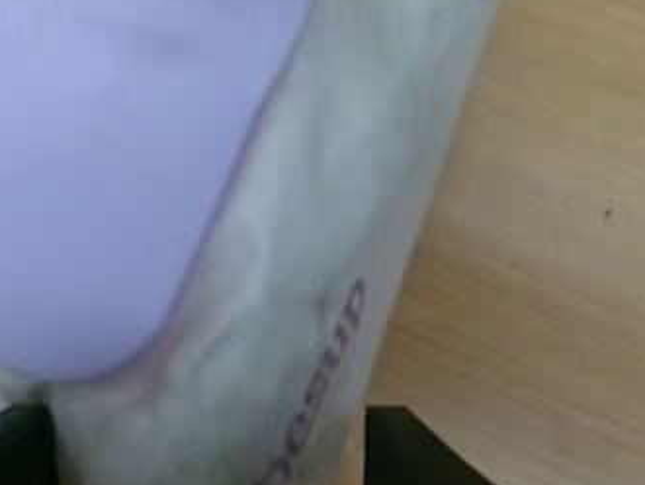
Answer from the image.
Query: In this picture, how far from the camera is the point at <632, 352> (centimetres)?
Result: 19.3 centimetres
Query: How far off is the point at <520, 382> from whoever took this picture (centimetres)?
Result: 18.7 centimetres
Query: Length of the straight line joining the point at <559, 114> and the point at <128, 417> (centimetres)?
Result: 16.4 centimetres
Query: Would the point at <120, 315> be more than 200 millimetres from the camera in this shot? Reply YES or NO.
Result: NO
